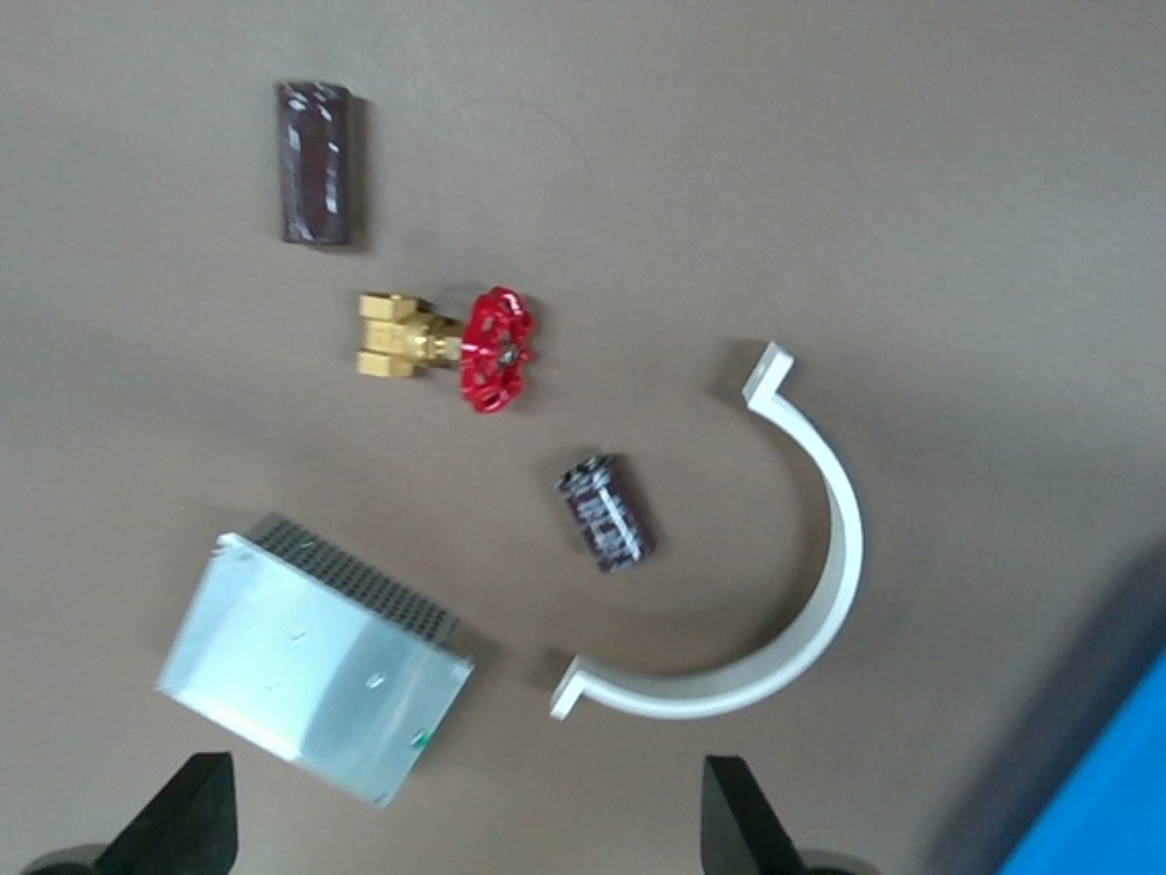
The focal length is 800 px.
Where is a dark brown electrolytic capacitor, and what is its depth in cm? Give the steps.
Location: (314, 107)
Edge pixels: (314, 82), (314, 244)
Apparent size = 244 − 82 = 162 px
True size ≈ 6.2 cm
Distance from the camera = focal length × true size / apparent size = 800 × 6.2 / 162 = 30.6 cm
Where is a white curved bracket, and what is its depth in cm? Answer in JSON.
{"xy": [723, 689], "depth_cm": 37.5}
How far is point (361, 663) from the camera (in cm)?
37.5
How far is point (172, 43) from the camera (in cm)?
33.2
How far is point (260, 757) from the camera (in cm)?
44.6
